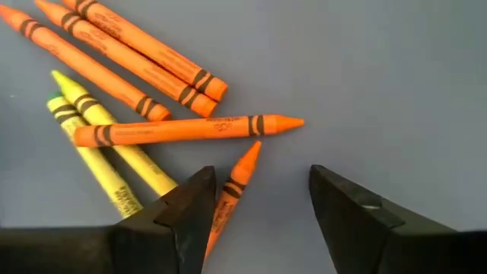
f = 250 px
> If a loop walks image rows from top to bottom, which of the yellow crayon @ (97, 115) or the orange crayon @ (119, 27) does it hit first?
The orange crayon
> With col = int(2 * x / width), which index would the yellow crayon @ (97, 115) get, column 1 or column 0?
Column 0
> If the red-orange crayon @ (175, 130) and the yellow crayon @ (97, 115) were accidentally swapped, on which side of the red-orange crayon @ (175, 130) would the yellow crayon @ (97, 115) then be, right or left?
Right
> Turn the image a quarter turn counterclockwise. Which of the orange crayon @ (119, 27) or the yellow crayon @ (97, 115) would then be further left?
The orange crayon
